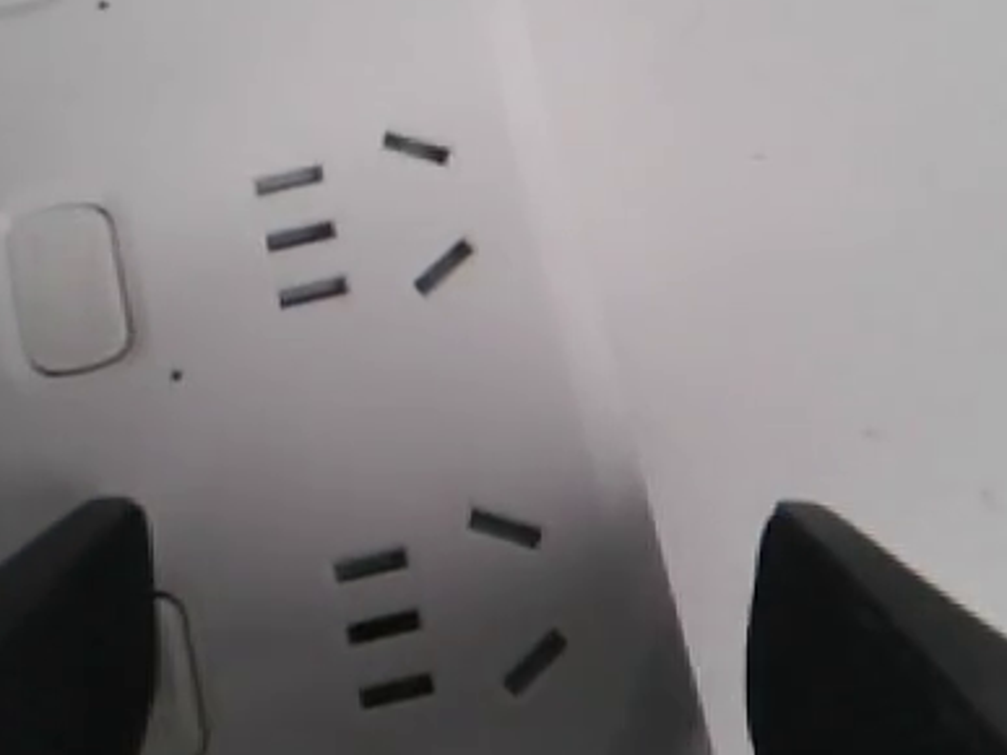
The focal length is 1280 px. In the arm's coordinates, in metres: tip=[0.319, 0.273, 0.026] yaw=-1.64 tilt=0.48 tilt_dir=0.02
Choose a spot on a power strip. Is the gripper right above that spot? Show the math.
Power strip: at (238, 290)
Going straight down, the gripper lands at: (452, 645)
Offset right in the picture ≈ -0.024 m
Offset up in the picture ≈ 0.036 m
Picture right, in the arm's axes = (cos(yaw), sin(yaw)) = (cos(-1.64), sin(-1.64)) = (-0.069, -0.998)
Picture up, in the arm's axes = (-sin(yaw), cos(yaw)) = (0.998, -0.069)
Move = offset right × picture right + offset up × picture up = -0.024 × (-0.069, -0.998) + 0.036 × (0.998, -0.069) = (0.038, 0.021) m
New position = tip + move = (0.319, 0.273) + (0.038, 0.021) = (0.357, 0.294) m
Length of the move = √(0.038² + 0.021²) = 0.043 m
Lined up (within 0.02 m)? 0.043 ≥ 0.02, so no
